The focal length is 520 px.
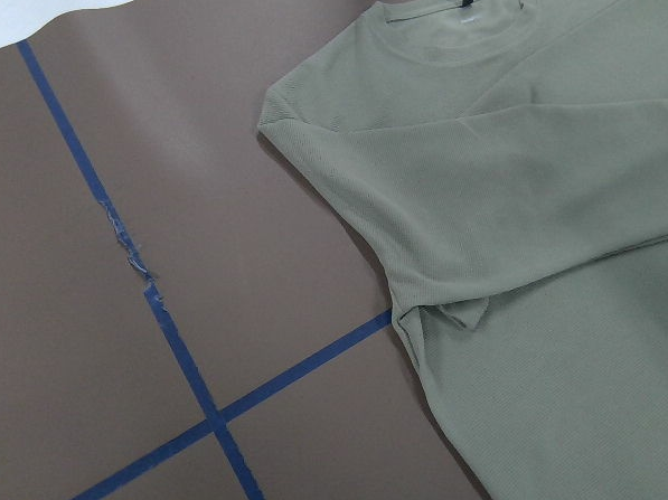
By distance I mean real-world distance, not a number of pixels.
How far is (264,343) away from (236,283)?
0.053 meters

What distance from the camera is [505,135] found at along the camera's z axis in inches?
18.95

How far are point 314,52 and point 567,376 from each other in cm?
36.8

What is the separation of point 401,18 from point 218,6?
0.186 meters

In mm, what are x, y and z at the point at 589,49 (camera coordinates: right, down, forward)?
(263, -207, 539)

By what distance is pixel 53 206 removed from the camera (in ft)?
1.380

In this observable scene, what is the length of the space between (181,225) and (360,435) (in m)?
0.215

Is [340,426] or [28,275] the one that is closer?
[340,426]

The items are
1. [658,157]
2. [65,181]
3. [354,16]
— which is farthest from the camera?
[354,16]

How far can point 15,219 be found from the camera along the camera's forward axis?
1.357 feet

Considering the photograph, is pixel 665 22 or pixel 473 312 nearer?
pixel 473 312

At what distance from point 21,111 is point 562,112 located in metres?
0.493

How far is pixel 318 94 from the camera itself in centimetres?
48.8

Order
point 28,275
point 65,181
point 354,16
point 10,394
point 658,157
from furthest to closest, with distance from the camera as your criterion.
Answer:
1. point 354,16
2. point 658,157
3. point 65,181
4. point 28,275
5. point 10,394

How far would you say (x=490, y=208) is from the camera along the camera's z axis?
1.469 feet

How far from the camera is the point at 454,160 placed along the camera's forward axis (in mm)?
467

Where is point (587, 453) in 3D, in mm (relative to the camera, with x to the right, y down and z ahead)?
(182, 146, 373)

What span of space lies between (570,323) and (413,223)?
0.482 ft

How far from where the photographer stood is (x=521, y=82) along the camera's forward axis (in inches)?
20.18

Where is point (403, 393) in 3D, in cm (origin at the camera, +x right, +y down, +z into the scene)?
(5.1, 10.5, 38.2)

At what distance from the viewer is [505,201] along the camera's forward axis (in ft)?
1.479

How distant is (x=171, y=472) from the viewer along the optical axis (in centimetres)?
34.8

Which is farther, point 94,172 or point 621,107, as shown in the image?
point 621,107
